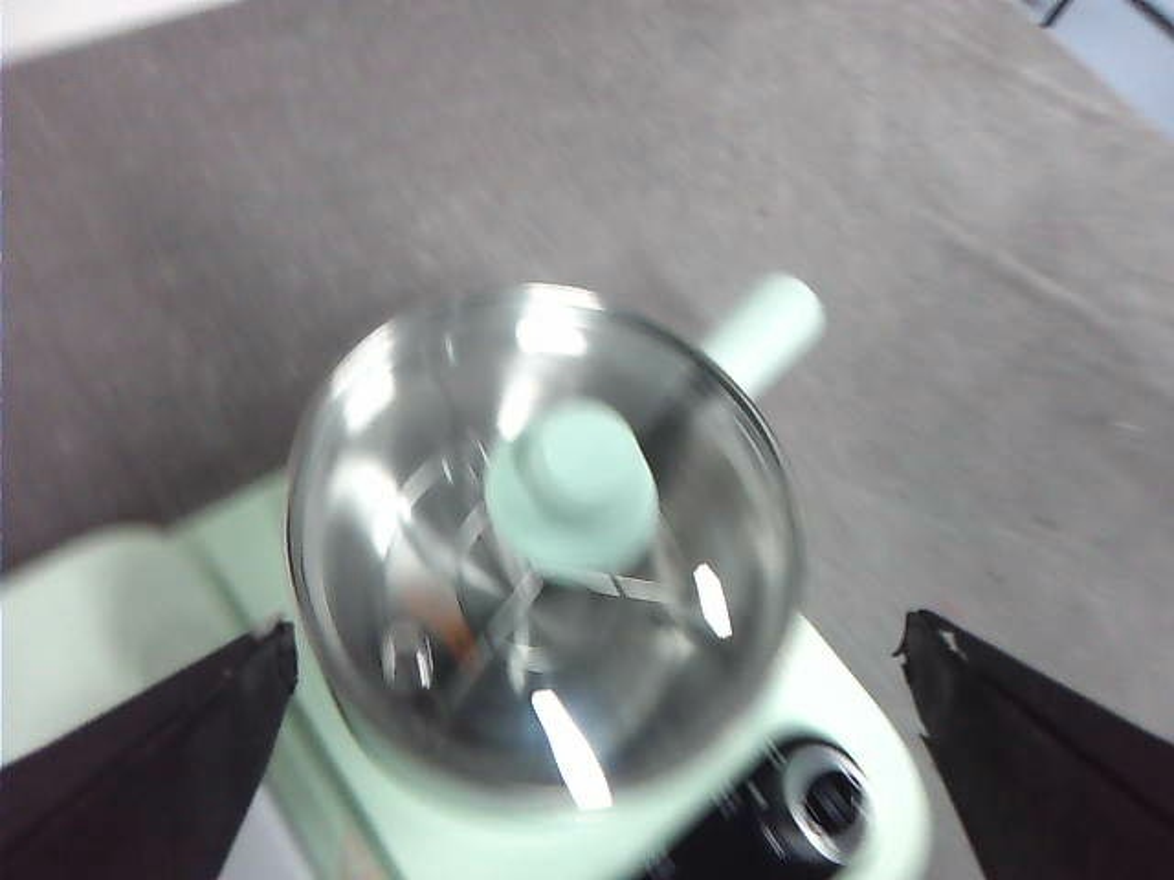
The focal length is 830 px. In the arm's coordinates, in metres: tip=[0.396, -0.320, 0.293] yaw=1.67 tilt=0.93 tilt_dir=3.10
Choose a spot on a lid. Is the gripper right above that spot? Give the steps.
Lid: at (543, 541)
Spot straight below the gripper: (524, 781)
Gap right in the image ≈ 0.000 m
Gap up in the image ≈ 0.056 m
Image right, in the arm's axes = (cos(yaw), sin(yaw)) = (cos(1.67), sin(1.67)) = (-0.099, 0.995)
Image up, in the arm's axes = (-sin(yaw), cos(yaw)) = (-0.995, -0.099)
Move = gap right × image right + gap up × image up = 0.000 × (-0.099, 0.995) + 0.056 × (-0.995, -0.099) = (-0.056, -0.006) m
New position = tip + move = (0.396, -0.320) + (-0.056, -0.006) = (0.340, -0.326) m
Distance to move = √((-0.056)² + (-0.006)²) = 0.056 m
Lined up (within 0.02 m)? 0.056 ≥ 0.02, so no
